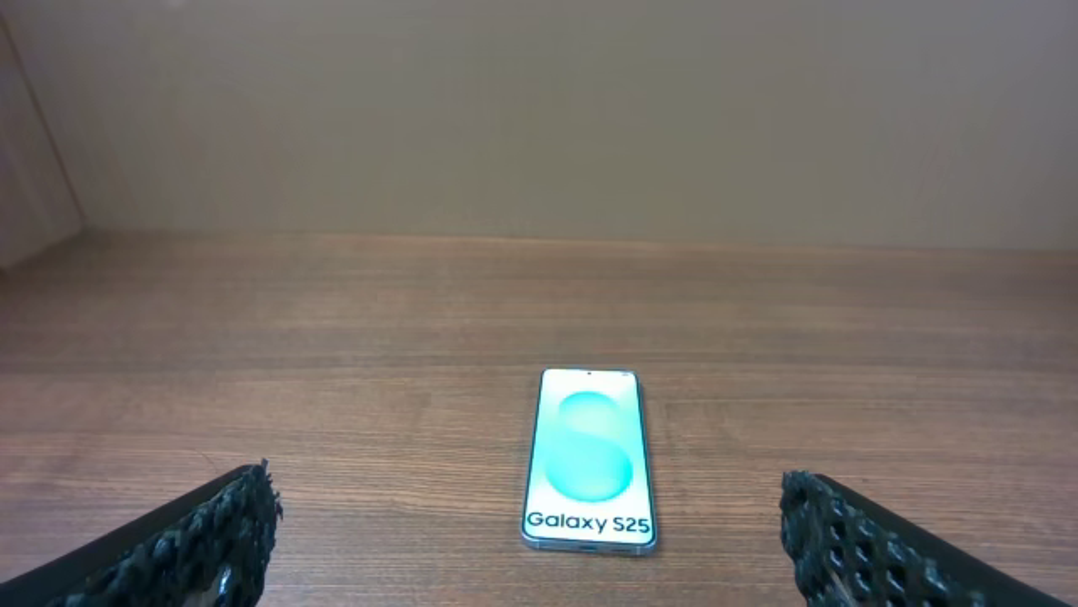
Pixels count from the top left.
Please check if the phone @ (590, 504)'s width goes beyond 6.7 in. no
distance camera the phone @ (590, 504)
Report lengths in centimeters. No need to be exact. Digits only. 29
